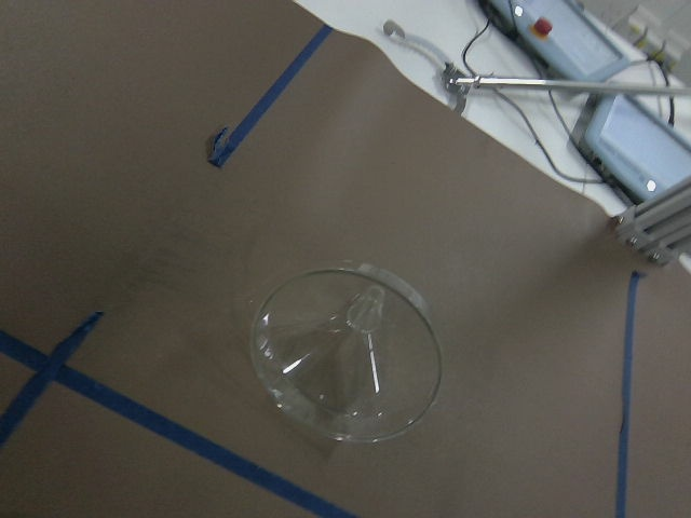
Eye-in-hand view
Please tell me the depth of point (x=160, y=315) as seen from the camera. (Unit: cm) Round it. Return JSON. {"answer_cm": 31}
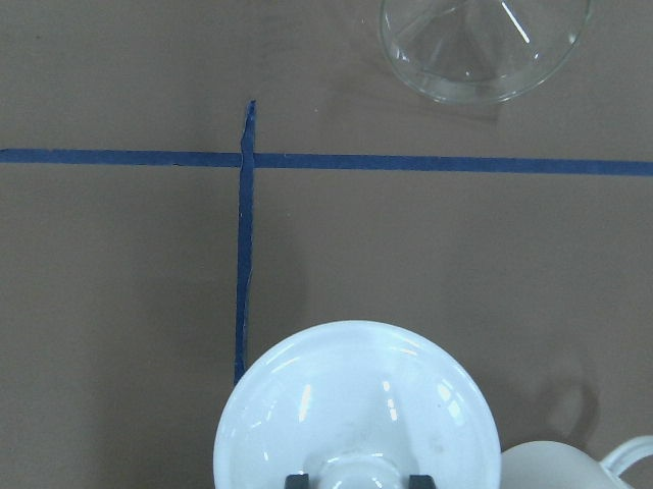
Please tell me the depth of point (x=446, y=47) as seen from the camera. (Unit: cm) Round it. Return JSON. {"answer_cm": 32}
